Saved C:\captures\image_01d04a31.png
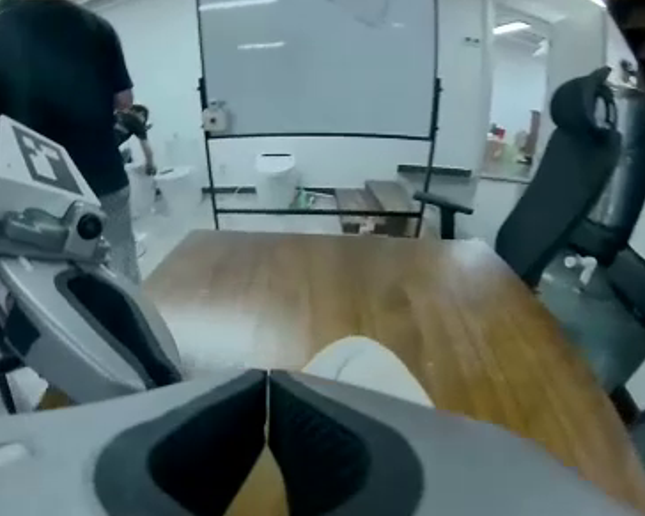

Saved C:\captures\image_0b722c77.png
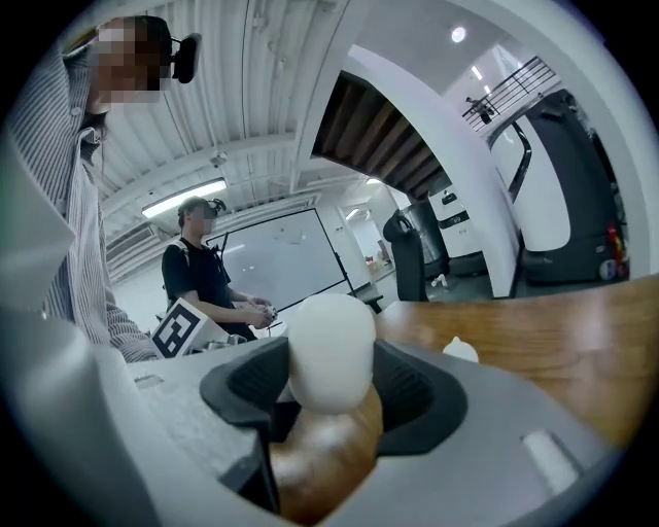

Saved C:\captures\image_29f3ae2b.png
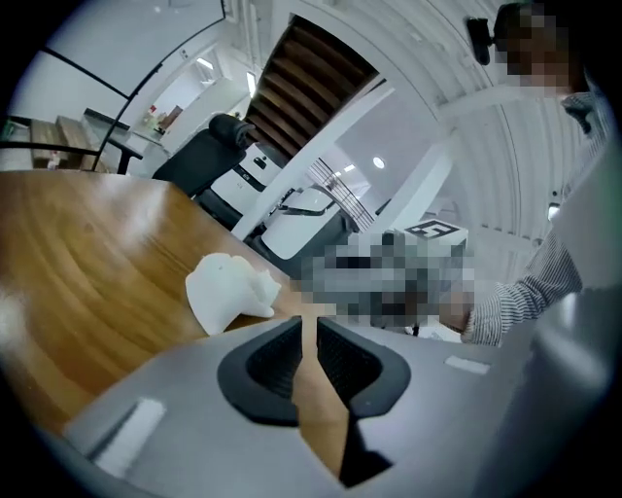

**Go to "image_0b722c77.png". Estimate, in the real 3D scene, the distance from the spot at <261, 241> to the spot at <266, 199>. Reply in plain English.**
About 200 cm apart.

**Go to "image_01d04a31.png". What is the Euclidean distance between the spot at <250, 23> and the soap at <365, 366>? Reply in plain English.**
Close to 146 cm.

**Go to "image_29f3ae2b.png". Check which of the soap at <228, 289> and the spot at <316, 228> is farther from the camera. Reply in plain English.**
That would be the spot at <316, 228>.

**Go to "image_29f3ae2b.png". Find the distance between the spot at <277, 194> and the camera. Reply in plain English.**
Estimated at 105 cm.

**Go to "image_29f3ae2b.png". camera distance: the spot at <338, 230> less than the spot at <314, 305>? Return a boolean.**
false

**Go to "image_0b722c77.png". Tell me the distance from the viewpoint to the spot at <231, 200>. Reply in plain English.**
Approximately 246 cm.

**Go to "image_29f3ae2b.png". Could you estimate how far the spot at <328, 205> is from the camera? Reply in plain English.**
About 137 cm from the camera.

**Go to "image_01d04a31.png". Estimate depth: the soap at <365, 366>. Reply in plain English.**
The camera is 17 cm from the soap at <365, 366>.

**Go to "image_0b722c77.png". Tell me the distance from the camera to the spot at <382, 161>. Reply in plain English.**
Looks like 215 cm.

